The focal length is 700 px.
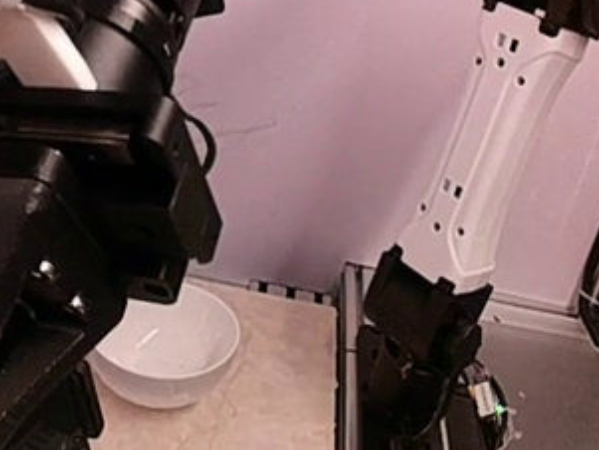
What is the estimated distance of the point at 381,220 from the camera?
0.752 meters

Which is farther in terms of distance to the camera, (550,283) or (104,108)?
(550,283)

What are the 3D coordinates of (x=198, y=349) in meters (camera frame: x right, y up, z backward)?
(-0.081, -0.100, -0.557)

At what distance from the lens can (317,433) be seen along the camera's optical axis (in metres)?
0.546

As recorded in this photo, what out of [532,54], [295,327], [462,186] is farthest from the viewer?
[295,327]

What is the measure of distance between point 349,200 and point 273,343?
0.616ft

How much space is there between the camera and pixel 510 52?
430 millimetres

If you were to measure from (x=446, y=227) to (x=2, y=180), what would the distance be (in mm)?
363

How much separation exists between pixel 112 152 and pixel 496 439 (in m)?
0.509

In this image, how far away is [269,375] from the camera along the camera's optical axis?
594 millimetres

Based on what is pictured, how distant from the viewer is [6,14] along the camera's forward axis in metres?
0.134

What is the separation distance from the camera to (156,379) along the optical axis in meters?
0.474

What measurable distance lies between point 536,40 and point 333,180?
341 millimetres

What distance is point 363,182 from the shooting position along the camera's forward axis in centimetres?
73.1

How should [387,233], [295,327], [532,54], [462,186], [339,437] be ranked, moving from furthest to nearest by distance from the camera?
1. [387,233]
2. [295,327]
3. [339,437]
4. [462,186]
5. [532,54]

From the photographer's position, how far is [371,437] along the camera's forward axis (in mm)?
541

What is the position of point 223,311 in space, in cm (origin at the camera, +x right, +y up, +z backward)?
(-6.0, -6.9, -55.5)

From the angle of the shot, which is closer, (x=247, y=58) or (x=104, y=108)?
(x=104, y=108)

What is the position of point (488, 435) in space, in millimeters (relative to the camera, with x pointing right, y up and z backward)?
(165, -179, -575)

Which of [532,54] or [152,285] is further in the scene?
[532,54]

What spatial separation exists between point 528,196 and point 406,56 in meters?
0.201

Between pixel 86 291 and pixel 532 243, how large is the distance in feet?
2.156

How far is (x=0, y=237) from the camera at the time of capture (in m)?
0.145
